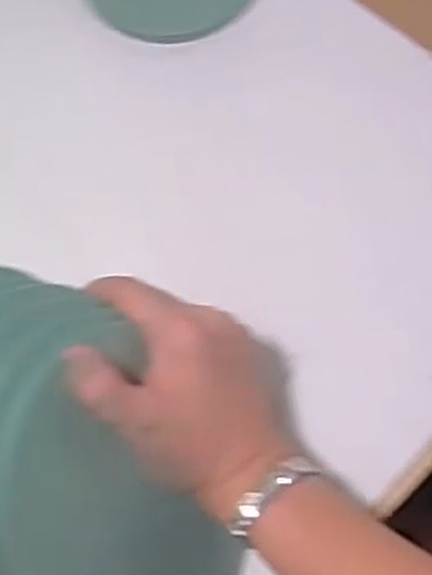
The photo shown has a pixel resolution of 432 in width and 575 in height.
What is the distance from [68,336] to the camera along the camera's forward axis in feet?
1.293

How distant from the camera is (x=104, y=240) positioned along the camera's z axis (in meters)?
0.559

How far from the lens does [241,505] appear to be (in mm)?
389

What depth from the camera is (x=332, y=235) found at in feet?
1.931

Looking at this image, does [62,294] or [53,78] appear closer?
[62,294]

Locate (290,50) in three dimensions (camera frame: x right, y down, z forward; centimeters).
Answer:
(5.8, -18.4, 58.6)

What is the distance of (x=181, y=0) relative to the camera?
23.07 inches

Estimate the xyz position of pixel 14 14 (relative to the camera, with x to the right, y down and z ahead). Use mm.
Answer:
(-161, -218, 581)

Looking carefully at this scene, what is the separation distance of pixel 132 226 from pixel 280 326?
5.19 inches

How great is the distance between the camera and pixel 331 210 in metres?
0.588

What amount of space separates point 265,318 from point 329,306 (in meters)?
0.048

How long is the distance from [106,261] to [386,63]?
0.847ft

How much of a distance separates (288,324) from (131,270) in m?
0.123

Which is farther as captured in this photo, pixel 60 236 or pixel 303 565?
pixel 60 236

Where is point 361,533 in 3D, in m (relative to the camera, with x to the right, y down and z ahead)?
(0.062, 0.106, 0.367)

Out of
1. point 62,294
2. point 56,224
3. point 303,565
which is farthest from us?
point 56,224

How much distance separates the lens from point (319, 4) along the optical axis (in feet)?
1.917

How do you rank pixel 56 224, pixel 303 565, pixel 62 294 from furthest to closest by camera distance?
pixel 56 224 > pixel 62 294 > pixel 303 565

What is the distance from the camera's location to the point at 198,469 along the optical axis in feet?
1.288

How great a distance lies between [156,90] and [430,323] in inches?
10.38

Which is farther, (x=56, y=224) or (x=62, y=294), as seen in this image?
(x=56, y=224)

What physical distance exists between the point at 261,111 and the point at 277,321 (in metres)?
0.160

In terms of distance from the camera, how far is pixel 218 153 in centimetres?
58.5
